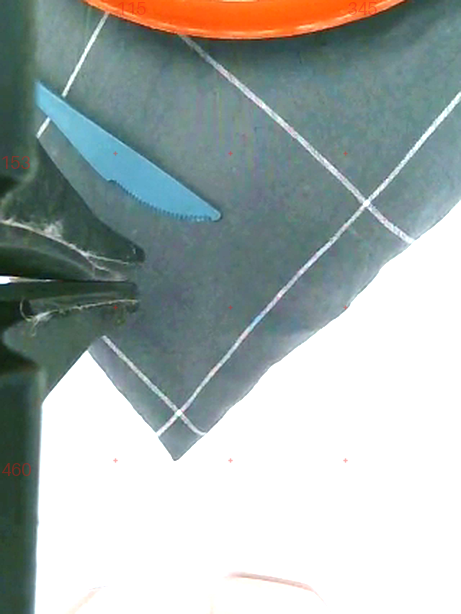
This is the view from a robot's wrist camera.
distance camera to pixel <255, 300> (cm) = 16.7
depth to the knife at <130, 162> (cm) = 17.4
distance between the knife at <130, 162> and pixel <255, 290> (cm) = 5.6
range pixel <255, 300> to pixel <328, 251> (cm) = 2.6
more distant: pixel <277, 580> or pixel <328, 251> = pixel <277, 580>
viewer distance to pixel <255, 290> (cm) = 16.7
